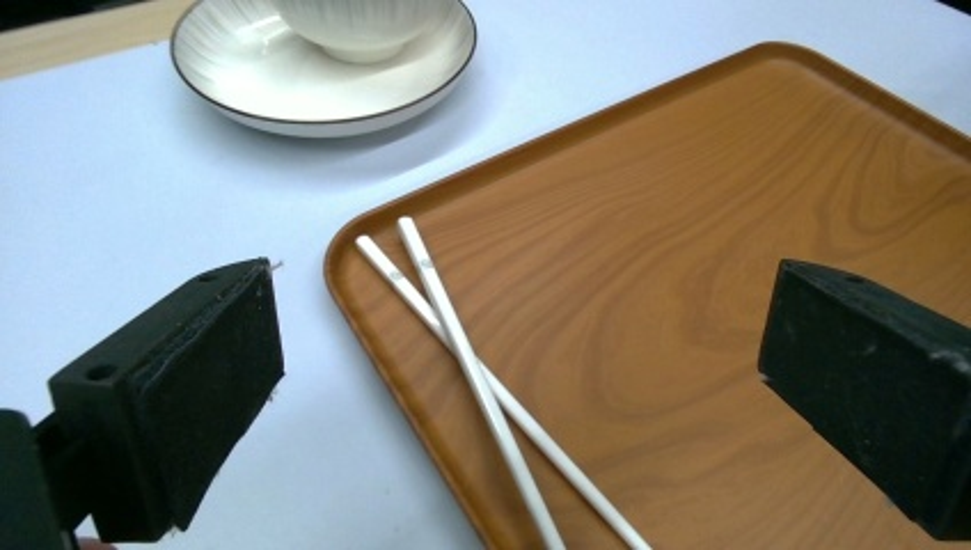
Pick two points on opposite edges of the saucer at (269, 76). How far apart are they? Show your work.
Real size: about 16.0 cm
Edges: (177, 68), (463, 68)
Size in the image = 463 - 177 = 286 px
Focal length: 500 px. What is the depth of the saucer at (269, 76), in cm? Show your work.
Depth = focal length * real size / size in the image = 500 * 16.0 / 286 = 28.0 cm
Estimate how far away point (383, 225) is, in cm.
24.8
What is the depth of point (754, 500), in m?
0.189
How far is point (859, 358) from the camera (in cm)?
7.2
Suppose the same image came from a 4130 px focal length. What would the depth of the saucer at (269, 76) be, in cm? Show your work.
Depth = focal length * real size / size in the image = 4130 * 16.0 / 286 = 231.0 cm
